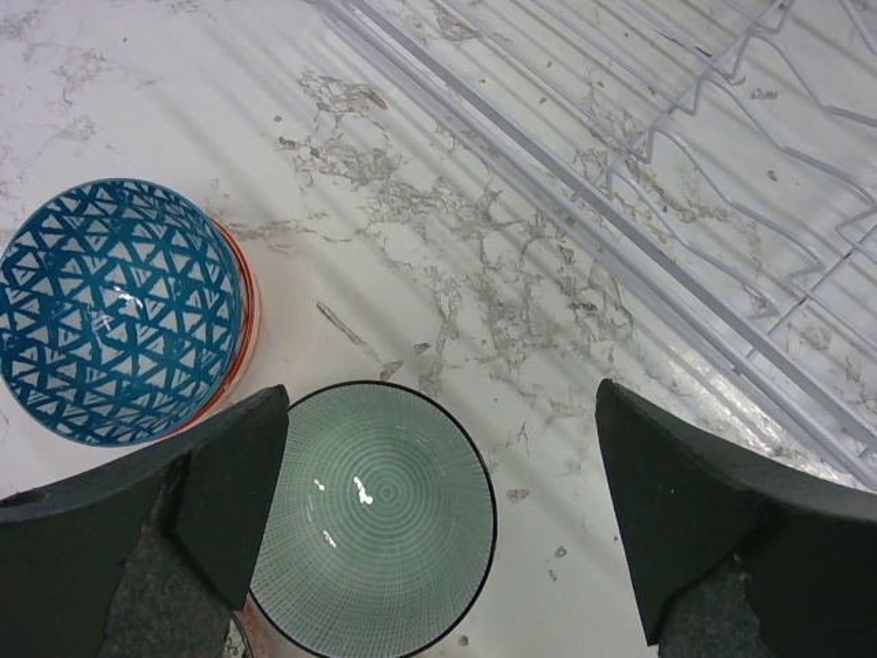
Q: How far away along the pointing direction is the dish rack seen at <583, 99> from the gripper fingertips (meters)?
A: 0.210 meters
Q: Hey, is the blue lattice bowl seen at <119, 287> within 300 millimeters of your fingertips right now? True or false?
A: true
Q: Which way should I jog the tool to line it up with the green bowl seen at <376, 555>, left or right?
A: left
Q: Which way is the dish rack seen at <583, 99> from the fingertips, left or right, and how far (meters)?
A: right: 0.079 meters
